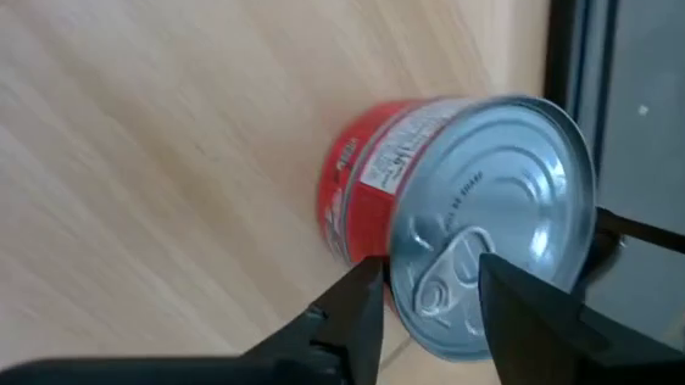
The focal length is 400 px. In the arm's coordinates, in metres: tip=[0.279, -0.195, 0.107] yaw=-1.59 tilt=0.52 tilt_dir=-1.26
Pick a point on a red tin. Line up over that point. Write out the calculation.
Red tin: at (457, 239)
Going straight down, the gripper lands at: (412, 265)
Offset right in the picture: about 0.016 m
Offset up in the picture: about 0.006 m
Picture right, in the arm's axes = (cos(yaw), sin(yaw)) = (cos(-1.59), sin(-1.59)) = (-0.019, -1.000)
Picture up, in the arm's axes = (-sin(yaw), cos(yaw)) = (1.000, -0.019)
Move = offset right * picture right + offset up * picture up = 0.016 * (-0.019, -1.000) + 0.006 * (1.000, -0.019) = (0.006, -0.016) m
Target = tip + move = (0.279, -0.195) + (0.006, -0.016) = (0.285, -0.211) m
Length of the move = sqrt(0.006^2 + (-0.016)^2) = 0.017 m
Lined up before moving (within 0.02 m)? 0.017 < 0.02, so yes
